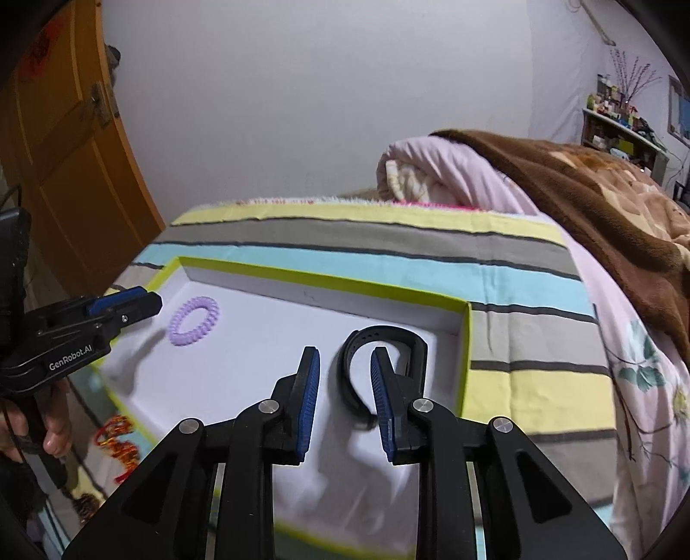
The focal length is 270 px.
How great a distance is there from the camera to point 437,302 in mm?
163

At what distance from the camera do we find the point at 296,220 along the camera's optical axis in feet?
1.024

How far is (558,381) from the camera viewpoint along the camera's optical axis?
0.127 meters

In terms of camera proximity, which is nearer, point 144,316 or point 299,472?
point 299,472

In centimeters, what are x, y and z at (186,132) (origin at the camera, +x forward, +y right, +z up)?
(90.7, -71.6, 72.2)

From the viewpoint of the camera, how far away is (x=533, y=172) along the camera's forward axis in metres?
0.367

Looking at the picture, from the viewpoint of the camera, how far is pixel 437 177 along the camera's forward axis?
0.457 m

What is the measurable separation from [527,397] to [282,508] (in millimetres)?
161

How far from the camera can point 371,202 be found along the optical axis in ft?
1.031

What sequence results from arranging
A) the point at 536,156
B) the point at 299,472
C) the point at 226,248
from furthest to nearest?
the point at 536,156
the point at 226,248
the point at 299,472

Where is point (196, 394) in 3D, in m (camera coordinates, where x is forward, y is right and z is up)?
(0.164, -0.108, -0.078)

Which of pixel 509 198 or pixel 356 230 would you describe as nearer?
pixel 356 230

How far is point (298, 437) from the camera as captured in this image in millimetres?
69

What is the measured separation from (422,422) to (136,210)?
1.124 m

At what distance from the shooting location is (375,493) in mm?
110

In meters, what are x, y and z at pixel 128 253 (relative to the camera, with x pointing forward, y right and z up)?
(0.893, -0.954, 0.162)

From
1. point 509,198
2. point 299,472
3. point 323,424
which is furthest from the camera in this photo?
point 509,198

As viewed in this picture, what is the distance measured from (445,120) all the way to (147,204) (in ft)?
4.569

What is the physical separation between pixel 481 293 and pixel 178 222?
0.461 metres

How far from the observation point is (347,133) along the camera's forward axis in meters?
1.076

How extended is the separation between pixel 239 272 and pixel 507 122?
165.6cm

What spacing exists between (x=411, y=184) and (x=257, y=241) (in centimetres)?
36.0

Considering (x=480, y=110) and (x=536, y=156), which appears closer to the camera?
(x=536, y=156)
